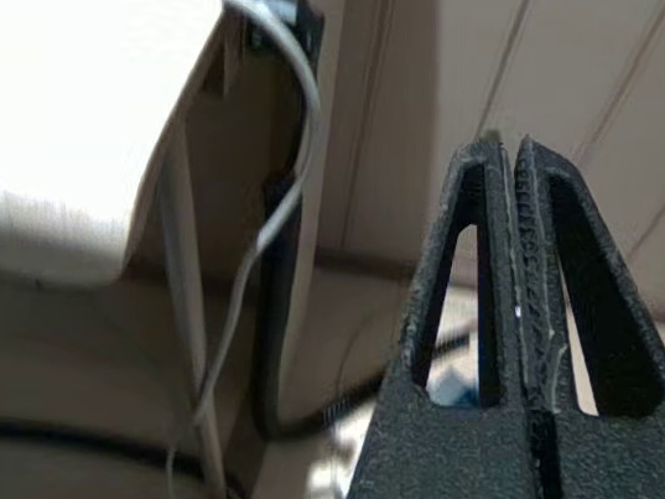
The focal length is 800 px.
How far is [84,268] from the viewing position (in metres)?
0.325

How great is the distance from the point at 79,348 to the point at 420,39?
0.596m

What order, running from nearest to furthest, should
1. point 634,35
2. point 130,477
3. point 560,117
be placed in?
point 634,35 → point 560,117 → point 130,477

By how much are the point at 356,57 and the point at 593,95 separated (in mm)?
247

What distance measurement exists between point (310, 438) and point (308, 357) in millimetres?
109

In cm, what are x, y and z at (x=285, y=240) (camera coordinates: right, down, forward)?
(-3.0, -0.7, 56.6)

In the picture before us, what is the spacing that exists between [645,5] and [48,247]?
1.885ft

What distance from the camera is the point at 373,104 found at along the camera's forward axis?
858 millimetres

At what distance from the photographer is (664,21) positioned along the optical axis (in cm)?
69.2

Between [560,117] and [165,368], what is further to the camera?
[165,368]

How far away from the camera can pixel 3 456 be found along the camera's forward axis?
99.7 centimetres

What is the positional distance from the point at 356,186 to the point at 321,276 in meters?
0.189

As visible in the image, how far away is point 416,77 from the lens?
0.813 metres

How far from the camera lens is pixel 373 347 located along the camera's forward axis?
109.5 cm

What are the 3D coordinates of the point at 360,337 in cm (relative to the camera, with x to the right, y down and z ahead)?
(4.2, 11.7, 109.5)

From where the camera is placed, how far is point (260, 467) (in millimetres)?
1011

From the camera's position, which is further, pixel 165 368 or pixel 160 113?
pixel 165 368

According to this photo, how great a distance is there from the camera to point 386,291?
1126 mm

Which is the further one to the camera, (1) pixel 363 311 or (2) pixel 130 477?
(1) pixel 363 311

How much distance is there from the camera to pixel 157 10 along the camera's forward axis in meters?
0.346

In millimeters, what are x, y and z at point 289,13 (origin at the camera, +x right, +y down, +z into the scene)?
(-20, -113, 381)

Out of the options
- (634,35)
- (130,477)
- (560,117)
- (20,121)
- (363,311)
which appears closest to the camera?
(20,121)

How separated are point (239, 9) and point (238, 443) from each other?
73.6 cm
